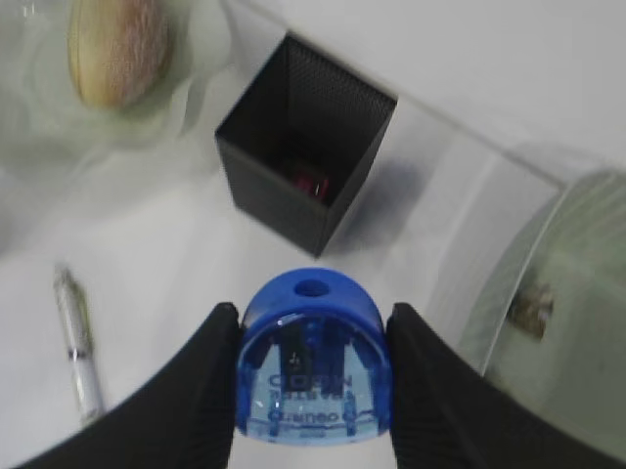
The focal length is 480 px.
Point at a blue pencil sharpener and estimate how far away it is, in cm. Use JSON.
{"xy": [314, 366], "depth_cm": 10.5}
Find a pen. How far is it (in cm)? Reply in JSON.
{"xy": [68, 292], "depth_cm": 31.7}
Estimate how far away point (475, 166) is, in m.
0.367
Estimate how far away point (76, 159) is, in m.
0.342
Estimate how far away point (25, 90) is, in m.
0.365
